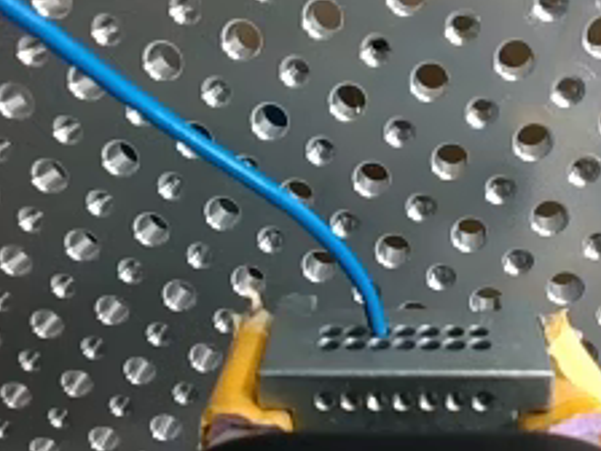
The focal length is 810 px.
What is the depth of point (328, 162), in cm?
19.8
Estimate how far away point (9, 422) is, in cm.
24.2
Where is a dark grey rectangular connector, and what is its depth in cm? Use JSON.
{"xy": [457, 374], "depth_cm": 11.0}
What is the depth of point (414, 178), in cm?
19.8
